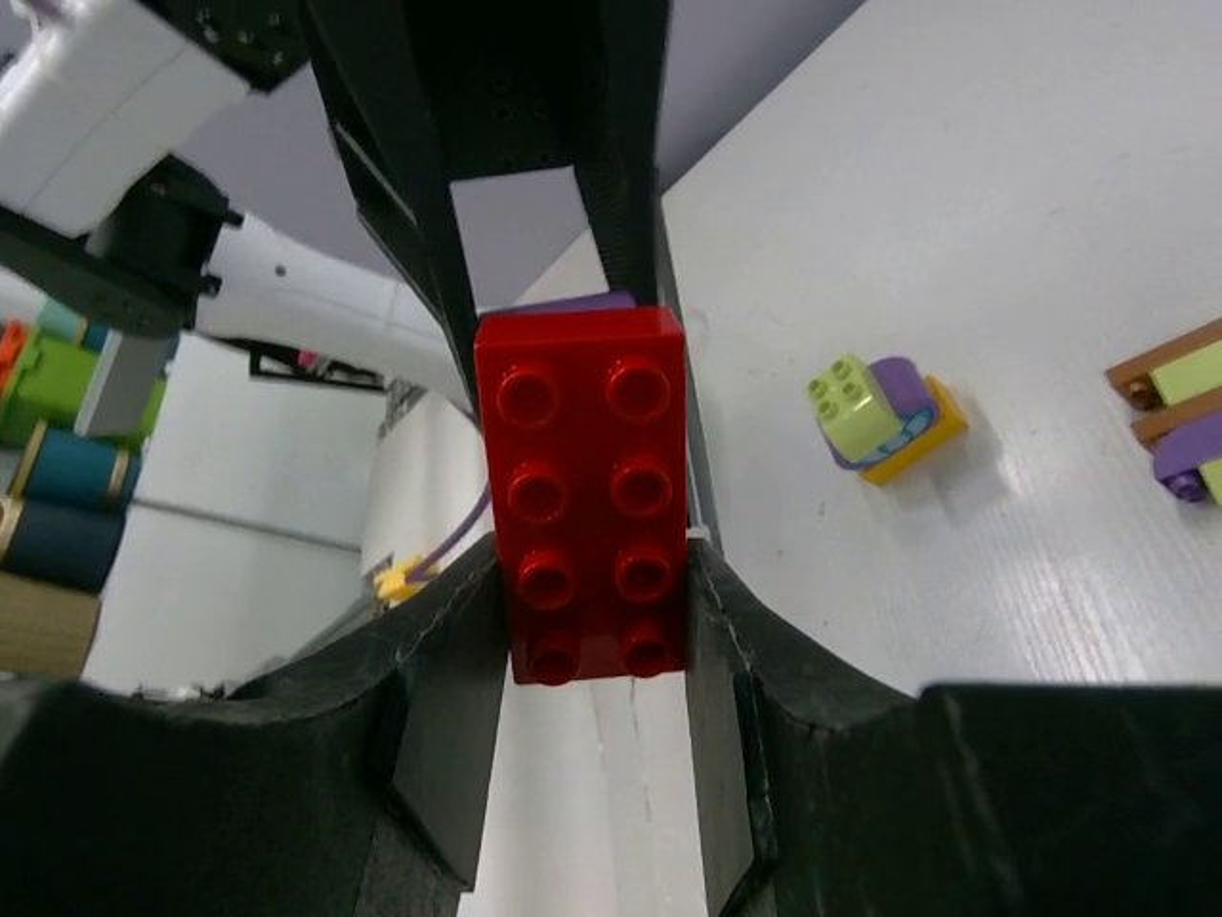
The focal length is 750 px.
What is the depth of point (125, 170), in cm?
34.1
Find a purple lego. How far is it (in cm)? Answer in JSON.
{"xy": [1194, 444], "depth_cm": 29.7}
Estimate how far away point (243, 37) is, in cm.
25.2
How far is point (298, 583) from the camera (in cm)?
221.6
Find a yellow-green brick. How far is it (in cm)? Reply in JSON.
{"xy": [860, 419], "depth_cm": 38.0}
